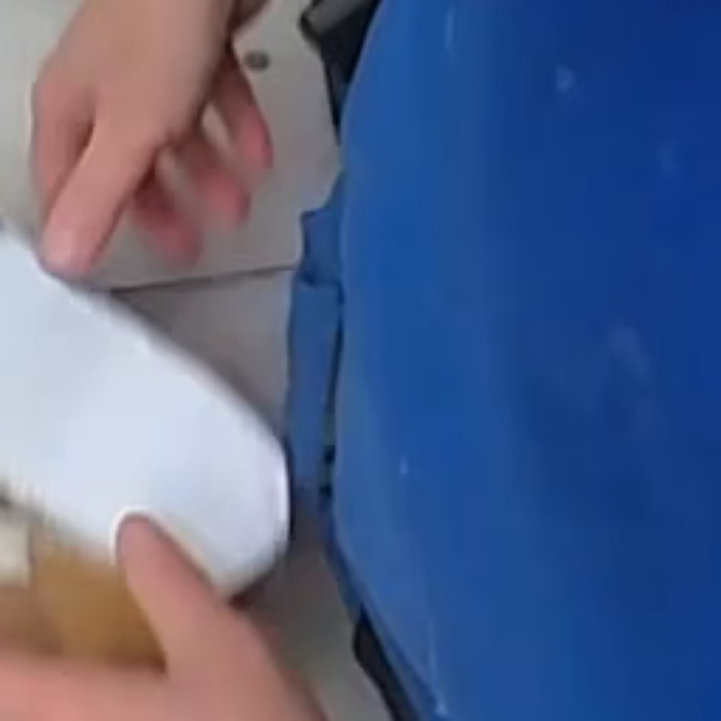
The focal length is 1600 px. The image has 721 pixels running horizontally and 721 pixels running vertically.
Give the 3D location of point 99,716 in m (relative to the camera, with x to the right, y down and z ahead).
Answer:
(-0.061, 0.083, 0.374)

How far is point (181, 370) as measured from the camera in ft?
1.541

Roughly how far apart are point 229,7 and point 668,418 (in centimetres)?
27.1

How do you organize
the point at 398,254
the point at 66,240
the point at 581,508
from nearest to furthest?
the point at 581,508 < the point at 398,254 < the point at 66,240

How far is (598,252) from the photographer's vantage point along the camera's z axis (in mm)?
239

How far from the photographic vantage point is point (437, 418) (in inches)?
11.17

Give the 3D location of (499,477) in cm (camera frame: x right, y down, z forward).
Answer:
(2.2, 1.9, 26.1)

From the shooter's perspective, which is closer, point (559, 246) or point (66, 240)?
point (559, 246)

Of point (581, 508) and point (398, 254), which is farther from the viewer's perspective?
point (398, 254)

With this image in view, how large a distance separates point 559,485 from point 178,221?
0.324 meters

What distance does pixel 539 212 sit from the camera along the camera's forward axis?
25.0 centimetres

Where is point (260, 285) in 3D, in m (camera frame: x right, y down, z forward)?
(-0.035, -0.026, 0.557)

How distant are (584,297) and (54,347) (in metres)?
0.274

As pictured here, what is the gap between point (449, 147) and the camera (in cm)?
28.0

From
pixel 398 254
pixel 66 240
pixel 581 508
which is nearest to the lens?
pixel 581 508

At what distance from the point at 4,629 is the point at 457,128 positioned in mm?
212

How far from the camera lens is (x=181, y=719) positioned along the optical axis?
1.218ft

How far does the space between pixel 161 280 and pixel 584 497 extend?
33.3 cm

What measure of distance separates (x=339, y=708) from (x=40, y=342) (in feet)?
0.463

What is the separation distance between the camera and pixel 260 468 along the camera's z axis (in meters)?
0.456

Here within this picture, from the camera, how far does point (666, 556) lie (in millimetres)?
226

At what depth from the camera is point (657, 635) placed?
0.744ft
